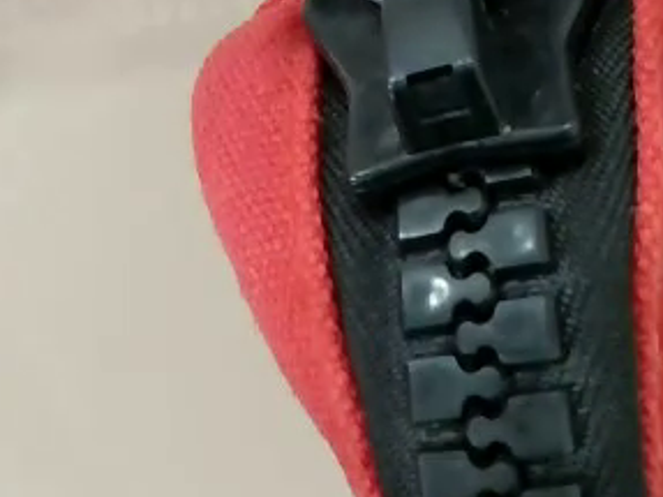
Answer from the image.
Work out which of point <520, 475> and point <107, 109> is closer to the camera.
Answer: point <520, 475>
Does point <19, 283> sit beyond the 200mm mark from the camera? Return a boolean.
Answer: true
what depth is point <483, 167> at
Answer: 71mm
Along the viewing direction, how far away is point <587, 98>?
Answer: 75mm
